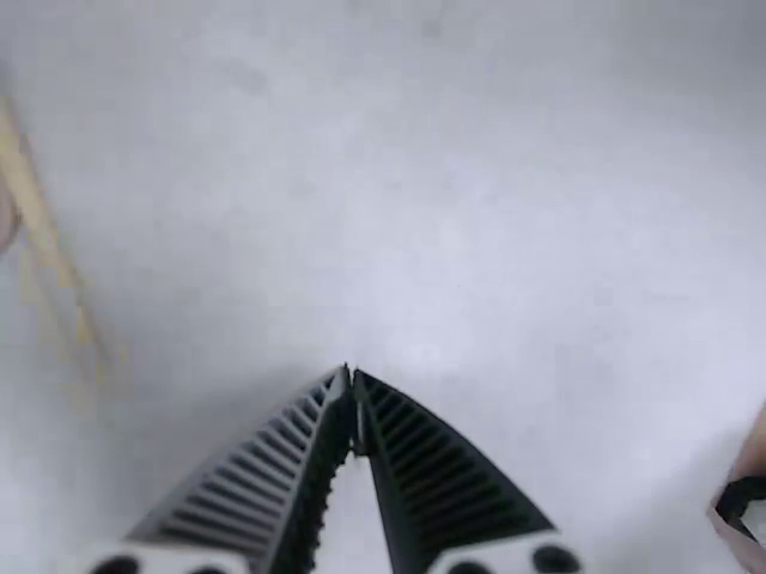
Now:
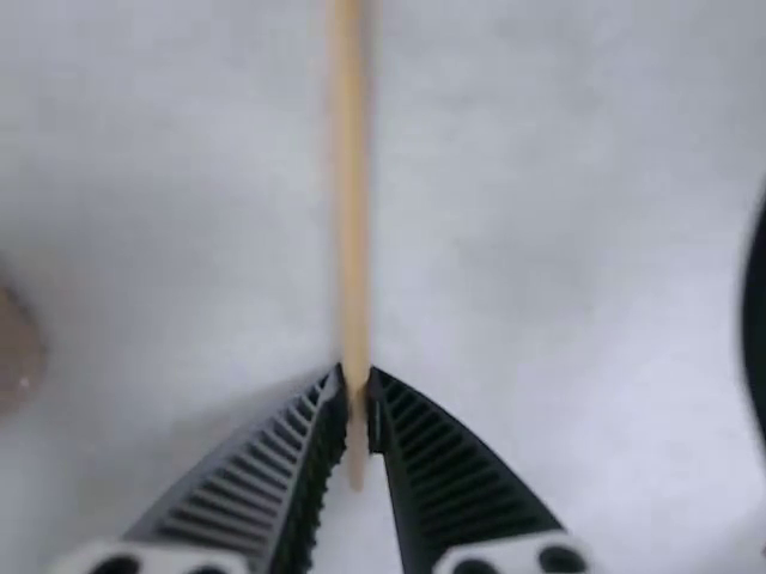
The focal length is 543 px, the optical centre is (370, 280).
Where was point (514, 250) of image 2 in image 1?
[423, 125]
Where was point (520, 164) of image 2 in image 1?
[424, 32]
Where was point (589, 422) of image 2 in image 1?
[513, 334]
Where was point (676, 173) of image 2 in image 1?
[584, 64]
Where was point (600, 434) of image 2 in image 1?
[526, 351]
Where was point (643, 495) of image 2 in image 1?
[578, 434]
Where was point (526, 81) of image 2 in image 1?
out of view
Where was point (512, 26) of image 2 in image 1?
out of view
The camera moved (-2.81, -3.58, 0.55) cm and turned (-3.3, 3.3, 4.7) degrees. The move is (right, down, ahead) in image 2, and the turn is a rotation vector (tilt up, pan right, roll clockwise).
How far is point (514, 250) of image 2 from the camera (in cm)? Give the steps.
Match in image 1: (423, 125)
Lens distortion: small
Corrected for the turn = (423, 125) rotated by (3.3, -3.3, -4.7) degrees = (378, 89)
Disparity in y = 89 - 250 = -161 px
Pixels from centre = 89 - 280 = -191 px
Depth = (focal length · move down - pixels from centre · move ahead) / disparity = (543 · (-3.58) - (-191) · 0.55) / (-161) = (-1943.94 - (-105.05)) / (-161) = -1838.89 / (-161) = 11.4 cm
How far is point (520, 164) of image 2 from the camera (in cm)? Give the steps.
Match in image 1: (424, 32)
Lens distortion: small
Corrected for the turn = (424, 32) rotated by (3.3, -3.3, -4.7) degrees = (371, -8)
Disparity in y = -8 - 164 = -172 px
Pixels from centre = -8 - 280 = -288 px
Depth = (focal length · move down - pixels from centre · move ahead) / disparity = (543 · (-3.58) - (-288) · 0.55) / (-172) = (-1943.94 - (-158.4)) / (-172) = -1785.54 / (-172) = 10.4 cm
